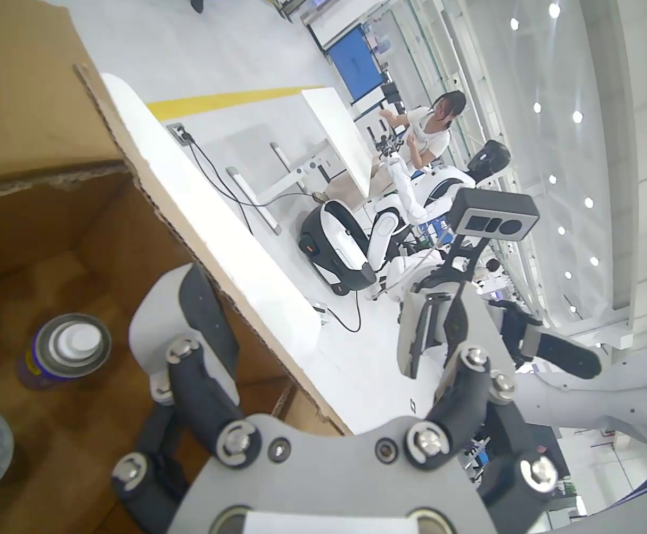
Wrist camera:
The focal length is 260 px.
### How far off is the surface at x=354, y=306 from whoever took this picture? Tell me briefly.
Around 2.36 meters.

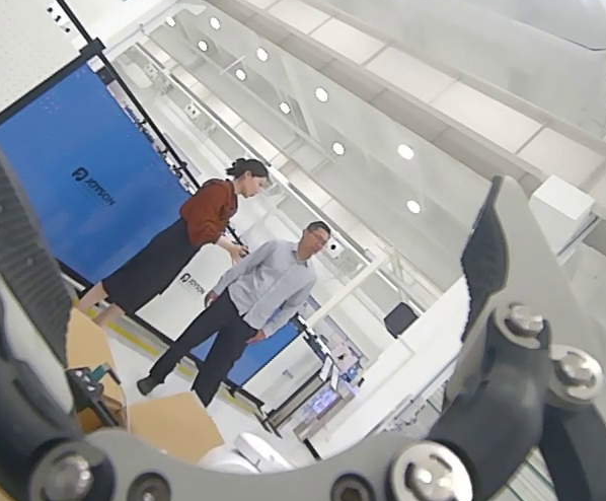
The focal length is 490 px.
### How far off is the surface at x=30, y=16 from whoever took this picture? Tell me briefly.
Around 2.02 meters.

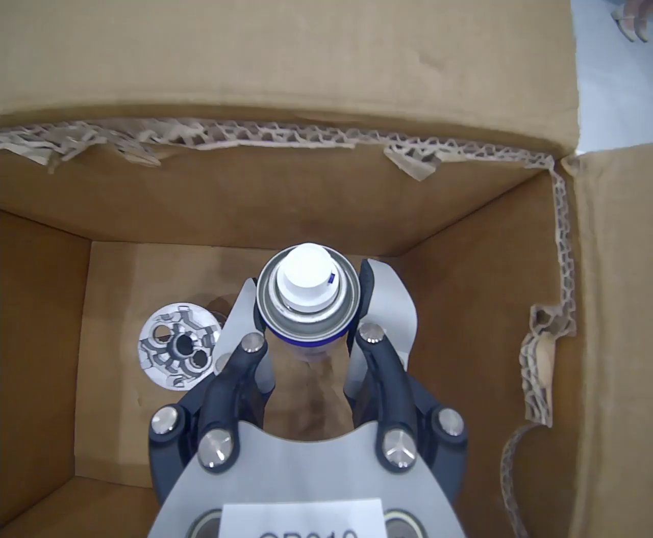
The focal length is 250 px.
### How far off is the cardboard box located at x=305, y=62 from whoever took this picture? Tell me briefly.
Around 0.07 meters.

